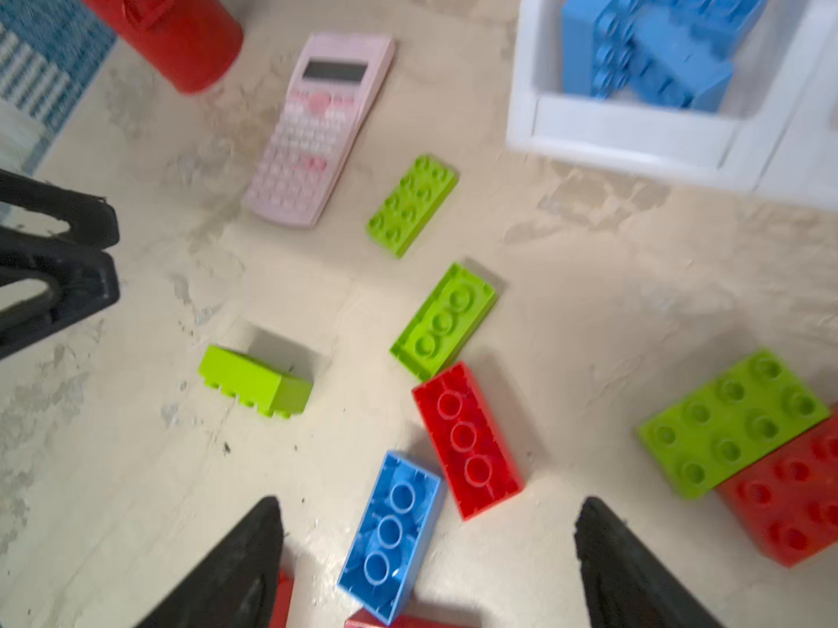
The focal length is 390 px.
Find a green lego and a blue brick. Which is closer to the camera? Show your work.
Green lego: at (755, 407), depth: about 16.1 cm
Blue brick: at (407, 497), depth: about 20.0 cm
Comparison: 16.1 < 20.0
Closer to the camera: green lego
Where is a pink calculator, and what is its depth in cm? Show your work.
Pixel: (338, 76)
Edge pixels: (277, 223), (355, 34)
Size in the image = sqrt((355 - 277)^2 + (223 - 34)^2) = 204 px
Actual size: about 15.5 cm
Depth = focal length * actual size / size in the image = 390 * 15.5 / 204 = 29.6 cm
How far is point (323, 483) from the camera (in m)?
0.233
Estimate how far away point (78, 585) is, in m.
0.269
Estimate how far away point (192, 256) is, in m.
0.326
